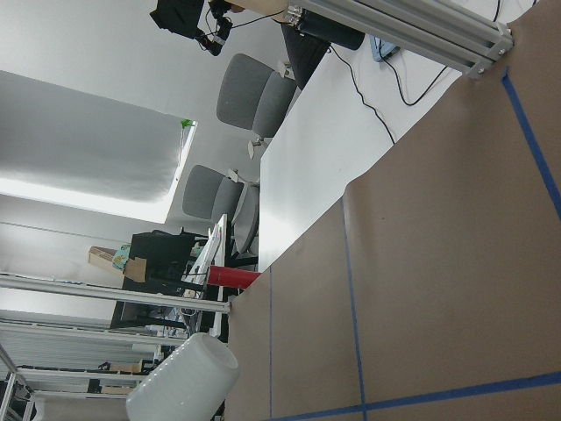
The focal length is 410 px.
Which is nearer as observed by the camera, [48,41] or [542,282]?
[542,282]

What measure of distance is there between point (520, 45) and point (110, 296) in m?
1.276

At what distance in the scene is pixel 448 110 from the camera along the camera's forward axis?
1.946ft

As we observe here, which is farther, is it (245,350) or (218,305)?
(218,305)

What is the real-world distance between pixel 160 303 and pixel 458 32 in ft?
3.917

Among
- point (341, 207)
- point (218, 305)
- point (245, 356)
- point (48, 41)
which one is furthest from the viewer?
point (48, 41)

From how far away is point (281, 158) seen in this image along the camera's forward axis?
5.151ft

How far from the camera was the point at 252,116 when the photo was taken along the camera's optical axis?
2.574m

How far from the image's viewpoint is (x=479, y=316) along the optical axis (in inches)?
18.77

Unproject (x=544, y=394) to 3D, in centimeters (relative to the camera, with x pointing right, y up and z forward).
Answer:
(25.5, -18.0, 39.1)

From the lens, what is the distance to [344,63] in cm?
120.6

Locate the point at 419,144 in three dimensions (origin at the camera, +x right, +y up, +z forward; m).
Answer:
(0.218, 0.103, 0.642)

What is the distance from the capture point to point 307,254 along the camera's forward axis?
95.1 centimetres

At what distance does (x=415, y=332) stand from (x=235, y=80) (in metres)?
2.138

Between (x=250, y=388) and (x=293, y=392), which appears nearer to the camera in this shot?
(x=293, y=392)

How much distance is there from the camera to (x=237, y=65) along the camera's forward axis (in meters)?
2.381

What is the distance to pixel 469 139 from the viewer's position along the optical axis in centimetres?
54.5

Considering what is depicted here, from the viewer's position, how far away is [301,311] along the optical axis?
0.925m

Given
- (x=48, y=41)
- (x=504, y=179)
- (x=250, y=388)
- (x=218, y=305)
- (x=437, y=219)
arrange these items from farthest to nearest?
(x=48, y=41) → (x=218, y=305) → (x=250, y=388) → (x=437, y=219) → (x=504, y=179)

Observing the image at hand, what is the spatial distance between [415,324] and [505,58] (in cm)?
37.1

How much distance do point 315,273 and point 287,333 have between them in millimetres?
182

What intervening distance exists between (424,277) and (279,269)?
567mm

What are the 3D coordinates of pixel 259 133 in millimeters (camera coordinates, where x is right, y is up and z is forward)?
(-143, 479, 2573)
